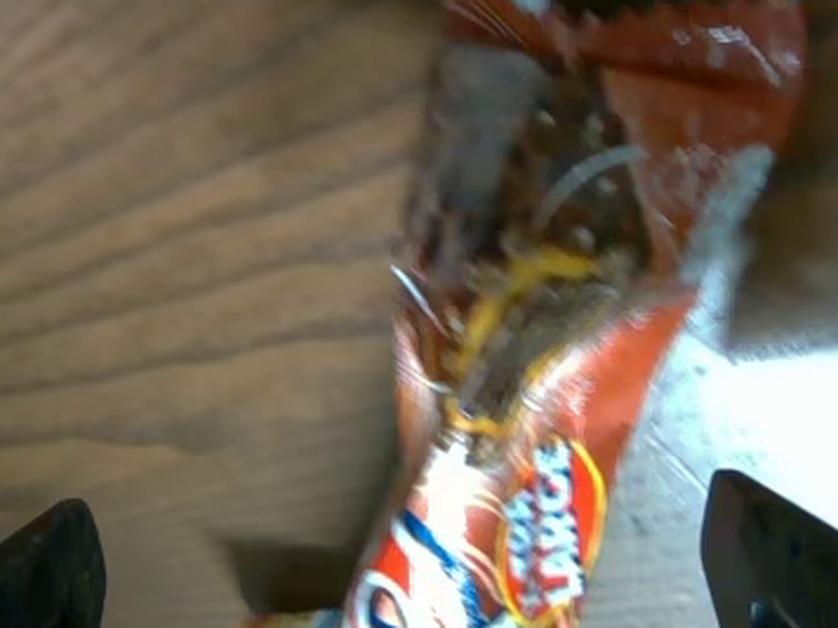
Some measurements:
<question>L/R offset to the red snack packet @ (608,123) from the tips (m)? Use a full sentence.</question>
<answer>For the fingers to line up with the red snack packet @ (608,123), the hand should shift 0.026 m right.</answer>
<question>Where is the red snack packet @ (608,123) vertically relative to where my hand is pointing, in the wrist camera image (m)? Use a full sentence.</question>
<answer>The gripper's vertical error to the red snack packet @ (608,123), expressed in its own frame, is 0.051 m up.</answer>
<question>How far does the TCP still need to travel forward to reach the level of the red snack packet @ (608,123) (m)? Use a full sentence.</question>
<answer>The remaining forward travel before the fingers are even with the red snack packet @ (608,123) is 0.014 m.</answer>
